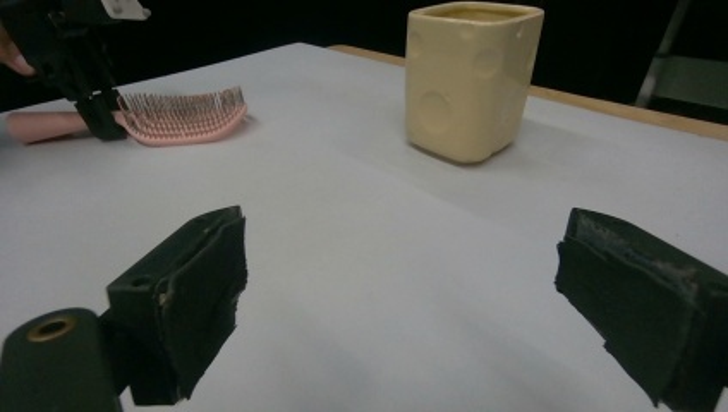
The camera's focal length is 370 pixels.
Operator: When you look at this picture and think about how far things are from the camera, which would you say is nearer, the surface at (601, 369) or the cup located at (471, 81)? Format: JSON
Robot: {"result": "surface at (601, 369)"}
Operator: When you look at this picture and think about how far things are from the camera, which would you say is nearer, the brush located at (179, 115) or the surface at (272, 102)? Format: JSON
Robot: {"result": "brush located at (179, 115)"}
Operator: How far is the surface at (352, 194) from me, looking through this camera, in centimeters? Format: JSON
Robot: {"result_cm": 28.1}
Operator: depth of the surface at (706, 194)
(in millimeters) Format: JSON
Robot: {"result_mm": 262}
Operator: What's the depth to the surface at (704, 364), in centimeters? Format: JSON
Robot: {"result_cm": 6.1}
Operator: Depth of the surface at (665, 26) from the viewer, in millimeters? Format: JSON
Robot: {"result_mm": 1322}
